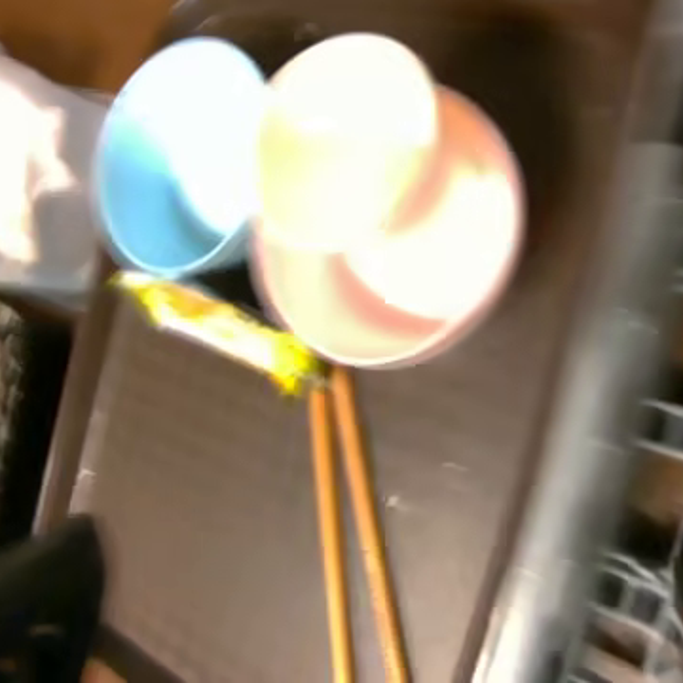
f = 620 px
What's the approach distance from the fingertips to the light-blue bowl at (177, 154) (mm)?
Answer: The fingertips would come level with the light-blue bowl at (177, 154) after a forward move of 305 millimetres.
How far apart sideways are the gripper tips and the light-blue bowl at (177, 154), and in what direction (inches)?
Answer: The TCP must translate sideways to align with the light-blue bowl at (177, 154), by 4.8 inches to the left.
